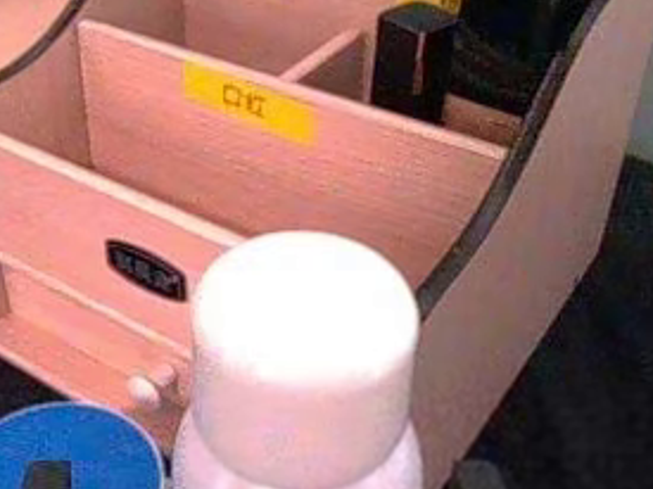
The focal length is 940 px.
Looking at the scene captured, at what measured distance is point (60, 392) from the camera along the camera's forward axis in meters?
0.312

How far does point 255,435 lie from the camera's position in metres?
0.139

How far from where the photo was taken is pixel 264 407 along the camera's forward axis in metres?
0.135

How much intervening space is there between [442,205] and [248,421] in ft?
0.473

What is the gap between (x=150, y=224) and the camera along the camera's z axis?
0.841ft

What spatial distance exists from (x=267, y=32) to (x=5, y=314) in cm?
14.4

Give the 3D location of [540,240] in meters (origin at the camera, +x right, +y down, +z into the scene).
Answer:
(0.064, -0.001, 0.292)

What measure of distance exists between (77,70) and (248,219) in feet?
0.269

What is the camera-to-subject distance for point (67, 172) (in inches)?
10.54

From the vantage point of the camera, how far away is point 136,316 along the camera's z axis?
0.283 m

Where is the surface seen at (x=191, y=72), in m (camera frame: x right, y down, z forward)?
(-0.044, -0.056, 0.297)

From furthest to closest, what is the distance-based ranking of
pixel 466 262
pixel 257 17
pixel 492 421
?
pixel 257 17 > pixel 492 421 > pixel 466 262

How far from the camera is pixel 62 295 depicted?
0.298 meters

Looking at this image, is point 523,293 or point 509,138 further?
point 523,293

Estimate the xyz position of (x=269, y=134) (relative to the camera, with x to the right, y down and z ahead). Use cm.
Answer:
(-1.8, -3.5, 29.2)

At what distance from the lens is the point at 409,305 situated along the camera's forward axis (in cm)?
14.5

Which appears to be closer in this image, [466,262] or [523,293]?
[466,262]

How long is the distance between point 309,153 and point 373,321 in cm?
15.3

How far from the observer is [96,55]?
0.317 meters

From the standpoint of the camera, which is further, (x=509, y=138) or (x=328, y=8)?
(x=328, y=8)

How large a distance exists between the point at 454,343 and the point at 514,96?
0.071 meters

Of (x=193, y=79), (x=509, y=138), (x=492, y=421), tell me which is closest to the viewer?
(x=509, y=138)

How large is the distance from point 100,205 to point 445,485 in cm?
13.7
